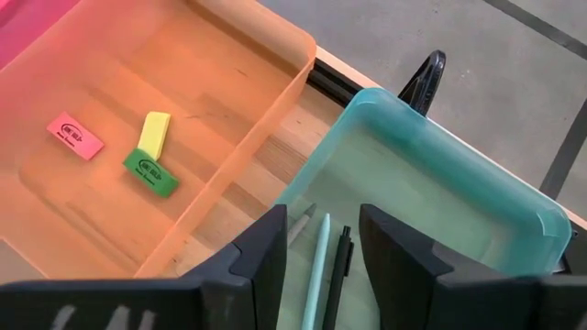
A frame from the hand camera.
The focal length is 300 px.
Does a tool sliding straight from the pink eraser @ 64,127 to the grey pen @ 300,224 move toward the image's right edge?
Yes
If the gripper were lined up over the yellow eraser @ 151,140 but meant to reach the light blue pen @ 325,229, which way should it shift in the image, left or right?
Right
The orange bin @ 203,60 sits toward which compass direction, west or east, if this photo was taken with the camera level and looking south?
East
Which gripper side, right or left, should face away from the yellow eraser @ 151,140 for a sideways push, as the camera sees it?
Right
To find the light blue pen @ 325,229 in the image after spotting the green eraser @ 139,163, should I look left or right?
Right
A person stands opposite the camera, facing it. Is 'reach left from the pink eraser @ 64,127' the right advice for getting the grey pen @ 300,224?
Yes
